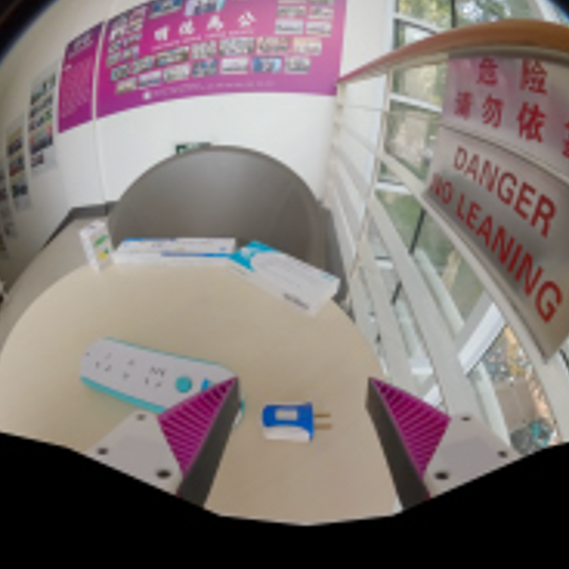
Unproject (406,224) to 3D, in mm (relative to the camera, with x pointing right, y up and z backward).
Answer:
(1203, 601, -2447)

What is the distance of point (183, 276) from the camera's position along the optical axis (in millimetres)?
394

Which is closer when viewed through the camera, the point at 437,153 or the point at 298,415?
the point at 298,415

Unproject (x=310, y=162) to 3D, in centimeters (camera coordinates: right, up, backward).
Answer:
(19.3, 95.8, -196.6)

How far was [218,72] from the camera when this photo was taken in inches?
59.62

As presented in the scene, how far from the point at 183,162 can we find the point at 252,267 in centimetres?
79.1

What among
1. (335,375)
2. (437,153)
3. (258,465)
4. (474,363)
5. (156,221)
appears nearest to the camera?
(258,465)

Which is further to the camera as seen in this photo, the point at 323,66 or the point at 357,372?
the point at 323,66

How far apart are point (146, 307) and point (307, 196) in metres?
0.728

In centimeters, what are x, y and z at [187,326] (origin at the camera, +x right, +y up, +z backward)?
(-12.2, -5.2, -31.9)

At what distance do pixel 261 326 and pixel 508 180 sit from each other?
356mm

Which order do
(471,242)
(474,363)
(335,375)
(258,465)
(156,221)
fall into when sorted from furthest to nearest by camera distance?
(474,363) > (156,221) > (471,242) > (335,375) > (258,465)

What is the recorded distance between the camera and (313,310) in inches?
13.46

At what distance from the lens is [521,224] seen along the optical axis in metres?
0.205

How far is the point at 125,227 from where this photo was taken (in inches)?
33.61

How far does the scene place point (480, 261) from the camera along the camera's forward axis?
0.941 feet

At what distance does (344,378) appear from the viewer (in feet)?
0.892

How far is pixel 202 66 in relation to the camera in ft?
4.815

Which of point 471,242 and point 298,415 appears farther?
point 471,242

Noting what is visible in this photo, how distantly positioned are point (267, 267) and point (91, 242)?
30.9 cm

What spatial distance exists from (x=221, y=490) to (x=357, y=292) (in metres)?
0.964

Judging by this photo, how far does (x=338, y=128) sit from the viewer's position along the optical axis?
1.666m

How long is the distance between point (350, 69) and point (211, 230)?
1.621 m
